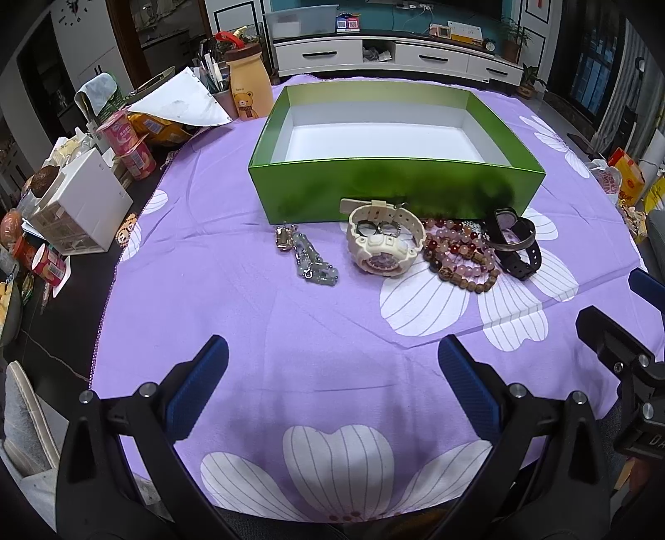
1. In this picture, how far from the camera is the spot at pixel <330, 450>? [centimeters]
~14.3 centimeters
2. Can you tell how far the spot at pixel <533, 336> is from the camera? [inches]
~6.6 inches
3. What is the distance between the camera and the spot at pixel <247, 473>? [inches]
~5.2 inches
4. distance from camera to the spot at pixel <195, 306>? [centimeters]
~20.6 centimeters
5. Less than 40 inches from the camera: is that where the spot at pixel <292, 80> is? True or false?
True
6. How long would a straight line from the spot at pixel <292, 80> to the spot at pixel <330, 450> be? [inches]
~25.0 inches
